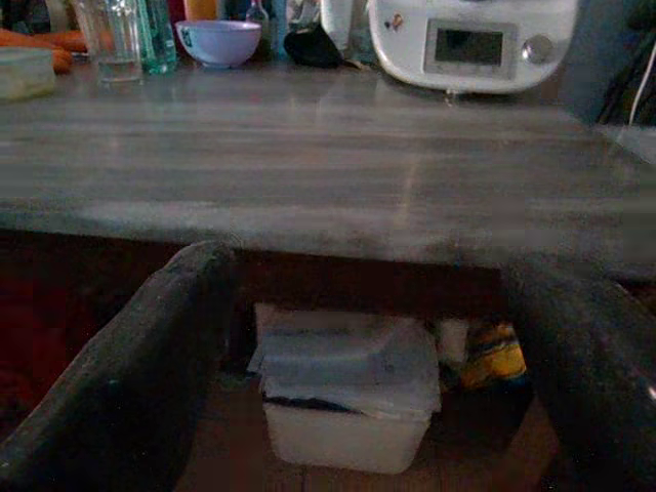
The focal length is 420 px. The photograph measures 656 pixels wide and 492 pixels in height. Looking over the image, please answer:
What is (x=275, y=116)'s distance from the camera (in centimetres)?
46.6

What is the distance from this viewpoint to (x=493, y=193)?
30.7 cm

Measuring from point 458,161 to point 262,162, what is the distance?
0.170 meters

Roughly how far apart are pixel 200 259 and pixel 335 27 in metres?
0.773

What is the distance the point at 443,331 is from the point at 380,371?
177 millimetres

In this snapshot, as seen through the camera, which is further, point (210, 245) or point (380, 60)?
point (380, 60)

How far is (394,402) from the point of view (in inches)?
27.67

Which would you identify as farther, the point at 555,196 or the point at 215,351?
the point at 555,196

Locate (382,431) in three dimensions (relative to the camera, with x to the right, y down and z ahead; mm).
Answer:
(96, 339, 737)

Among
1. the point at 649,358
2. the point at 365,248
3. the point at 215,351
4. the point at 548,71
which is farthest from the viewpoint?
the point at 548,71

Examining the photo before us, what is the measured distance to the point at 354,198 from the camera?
0.292 m

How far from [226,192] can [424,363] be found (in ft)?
1.947

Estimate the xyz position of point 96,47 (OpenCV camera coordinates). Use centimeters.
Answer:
(-30.5, -25.4, 53.8)

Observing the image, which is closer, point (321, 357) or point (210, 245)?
point (210, 245)

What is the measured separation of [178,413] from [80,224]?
0.794ft

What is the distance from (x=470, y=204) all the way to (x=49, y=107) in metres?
0.485

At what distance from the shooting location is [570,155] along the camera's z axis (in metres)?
0.385

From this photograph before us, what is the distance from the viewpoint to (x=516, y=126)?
1.529 feet

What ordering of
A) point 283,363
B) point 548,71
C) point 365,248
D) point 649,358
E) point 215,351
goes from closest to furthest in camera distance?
point 649,358 → point 215,351 → point 365,248 → point 548,71 → point 283,363

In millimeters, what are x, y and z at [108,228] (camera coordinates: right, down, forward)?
(-141, -8, 263)

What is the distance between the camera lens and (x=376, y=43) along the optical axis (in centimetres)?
57.9

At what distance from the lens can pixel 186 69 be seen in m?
0.694

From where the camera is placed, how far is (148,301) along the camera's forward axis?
2.81 inches
